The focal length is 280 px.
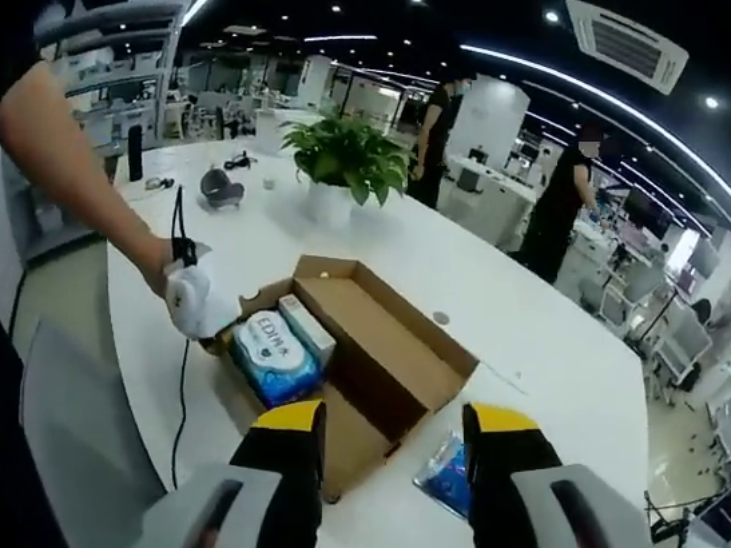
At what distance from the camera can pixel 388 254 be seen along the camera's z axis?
0.765m

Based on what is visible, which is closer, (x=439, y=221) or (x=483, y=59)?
(x=439, y=221)

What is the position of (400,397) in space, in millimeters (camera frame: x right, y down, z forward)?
(42, 156, 329)

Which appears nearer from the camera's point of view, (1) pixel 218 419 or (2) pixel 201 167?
(1) pixel 218 419

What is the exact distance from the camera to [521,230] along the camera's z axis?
2.951m

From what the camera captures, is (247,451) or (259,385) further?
(259,385)

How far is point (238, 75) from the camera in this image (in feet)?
14.804

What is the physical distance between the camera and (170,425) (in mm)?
266

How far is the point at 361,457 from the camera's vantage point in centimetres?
31.3

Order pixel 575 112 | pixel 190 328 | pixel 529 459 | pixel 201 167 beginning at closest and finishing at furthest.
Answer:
1. pixel 529 459
2. pixel 190 328
3. pixel 201 167
4. pixel 575 112

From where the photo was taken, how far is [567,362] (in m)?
0.559

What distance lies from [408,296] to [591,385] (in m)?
0.542

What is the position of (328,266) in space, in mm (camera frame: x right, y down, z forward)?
(-66, -13, 493)

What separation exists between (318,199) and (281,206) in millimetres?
149

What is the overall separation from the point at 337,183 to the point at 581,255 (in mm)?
2784

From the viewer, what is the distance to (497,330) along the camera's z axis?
1.984 ft

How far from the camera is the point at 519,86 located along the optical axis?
4.055 m

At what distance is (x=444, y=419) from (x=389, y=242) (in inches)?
21.36

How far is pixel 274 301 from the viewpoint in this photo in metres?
0.426

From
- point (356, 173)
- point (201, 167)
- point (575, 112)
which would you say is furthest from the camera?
point (575, 112)

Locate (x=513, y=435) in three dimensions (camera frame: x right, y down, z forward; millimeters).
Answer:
(48, 53, 72)

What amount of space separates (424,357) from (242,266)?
0.415m

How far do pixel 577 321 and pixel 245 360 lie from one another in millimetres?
967
